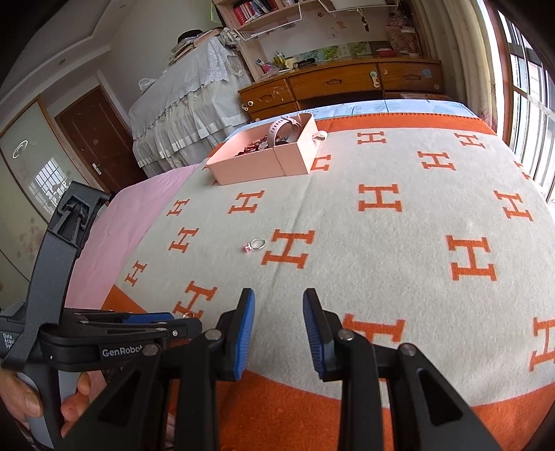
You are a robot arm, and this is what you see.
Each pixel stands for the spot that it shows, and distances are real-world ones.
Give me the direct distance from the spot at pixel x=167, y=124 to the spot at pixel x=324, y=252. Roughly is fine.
about 1801 millimeters
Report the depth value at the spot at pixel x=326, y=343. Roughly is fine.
about 74 millimeters
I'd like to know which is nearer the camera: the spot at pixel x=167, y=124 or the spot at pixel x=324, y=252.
the spot at pixel x=324, y=252
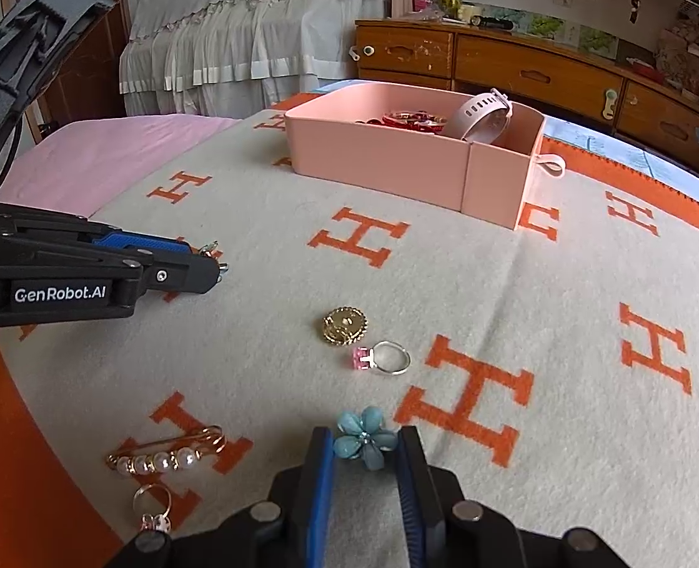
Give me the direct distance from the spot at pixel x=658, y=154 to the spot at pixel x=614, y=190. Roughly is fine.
about 675 millimeters
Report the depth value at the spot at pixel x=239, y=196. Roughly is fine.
about 260 millimeters
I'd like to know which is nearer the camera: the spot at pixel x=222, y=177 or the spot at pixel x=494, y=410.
the spot at pixel x=494, y=410
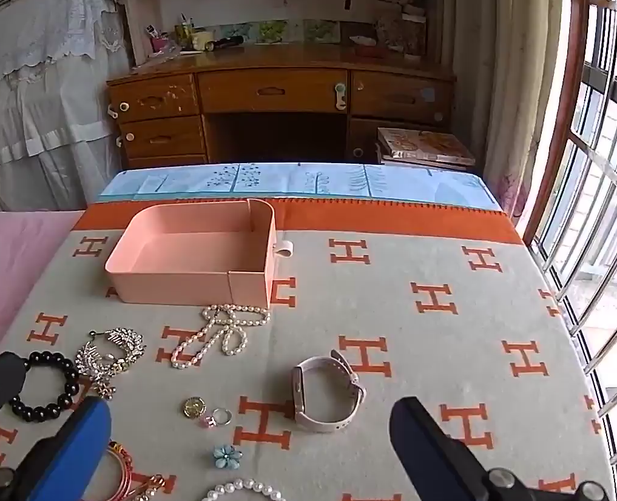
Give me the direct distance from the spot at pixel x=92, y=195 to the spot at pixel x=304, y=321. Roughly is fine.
about 1270 millimeters
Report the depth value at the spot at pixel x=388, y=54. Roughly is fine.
about 1221 millimeters
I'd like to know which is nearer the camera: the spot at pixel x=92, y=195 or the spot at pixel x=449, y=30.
the spot at pixel x=449, y=30
